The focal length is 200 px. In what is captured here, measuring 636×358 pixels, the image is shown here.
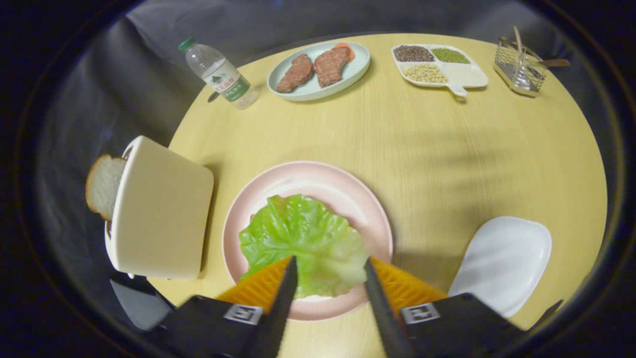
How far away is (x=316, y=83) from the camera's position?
0.340 metres

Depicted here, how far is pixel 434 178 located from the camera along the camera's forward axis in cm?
20.6

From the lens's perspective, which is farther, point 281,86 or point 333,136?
point 281,86

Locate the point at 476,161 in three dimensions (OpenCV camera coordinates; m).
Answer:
(0.200, -0.027, 0.191)

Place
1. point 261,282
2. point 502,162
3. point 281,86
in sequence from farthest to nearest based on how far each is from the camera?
point 281,86 → point 502,162 → point 261,282

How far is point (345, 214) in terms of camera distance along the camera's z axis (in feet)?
0.713

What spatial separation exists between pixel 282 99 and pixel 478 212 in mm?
394

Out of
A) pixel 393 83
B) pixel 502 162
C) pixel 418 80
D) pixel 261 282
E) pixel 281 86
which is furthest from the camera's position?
pixel 281 86

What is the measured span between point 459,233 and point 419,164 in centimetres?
10.8

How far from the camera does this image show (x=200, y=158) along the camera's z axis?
39.1 centimetres

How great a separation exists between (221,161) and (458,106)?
43.2 centimetres

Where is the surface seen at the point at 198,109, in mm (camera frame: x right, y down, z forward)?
(-395, -258, 521)

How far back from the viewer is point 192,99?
68.5 cm

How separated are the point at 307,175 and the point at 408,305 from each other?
0.200 meters

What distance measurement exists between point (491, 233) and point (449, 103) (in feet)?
0.741

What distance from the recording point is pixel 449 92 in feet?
0.805

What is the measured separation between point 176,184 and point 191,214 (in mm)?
60

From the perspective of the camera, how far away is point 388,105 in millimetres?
274

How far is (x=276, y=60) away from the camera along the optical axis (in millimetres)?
469

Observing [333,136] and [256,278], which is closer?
[256,278]

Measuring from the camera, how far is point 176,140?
0.494m

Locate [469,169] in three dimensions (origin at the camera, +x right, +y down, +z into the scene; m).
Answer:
(0.185, -0.014, 0.192)

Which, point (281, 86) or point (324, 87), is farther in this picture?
point (281, 86)
